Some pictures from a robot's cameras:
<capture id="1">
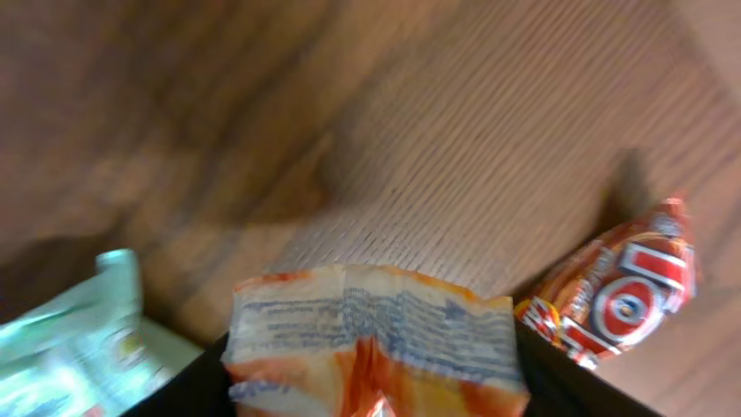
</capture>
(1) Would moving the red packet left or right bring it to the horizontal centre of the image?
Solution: left
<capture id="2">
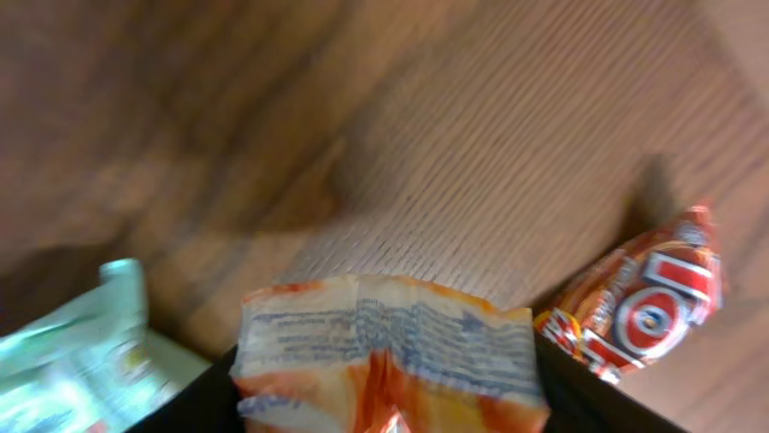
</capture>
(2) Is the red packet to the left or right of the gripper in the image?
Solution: right
